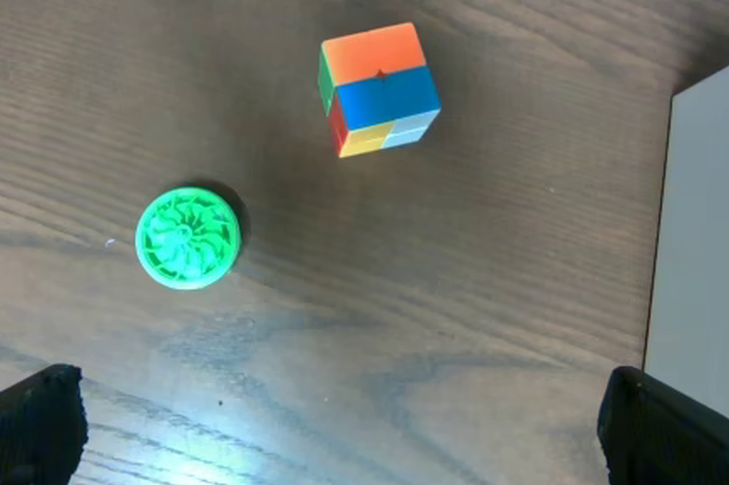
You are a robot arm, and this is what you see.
Query: If the camera were pointing due south, would the green round toy be west or east of the multicoloured cube seen at (377,86)?
Result: East
Query: If you swept your gaze across the photo from one side edge to the other, which edge, right or left, should you start from to reach the green round toy as late as possible?
Result: Right
